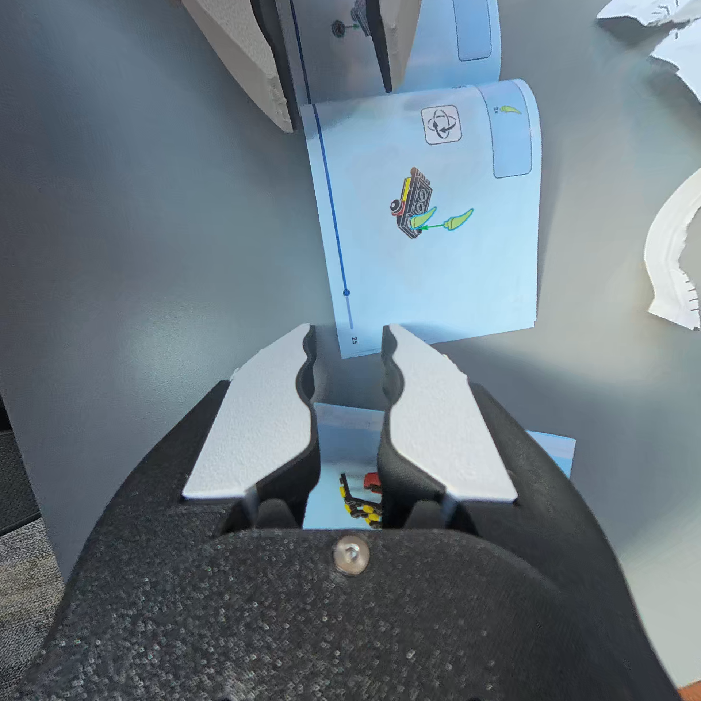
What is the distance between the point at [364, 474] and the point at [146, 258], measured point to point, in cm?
15.0 cm.
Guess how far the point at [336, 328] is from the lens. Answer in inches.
5.8 in.
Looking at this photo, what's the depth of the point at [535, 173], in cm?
13.4 cm.
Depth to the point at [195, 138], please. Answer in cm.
14.3 cm.
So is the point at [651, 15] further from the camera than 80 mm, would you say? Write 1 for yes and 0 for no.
1
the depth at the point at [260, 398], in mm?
86 mm.
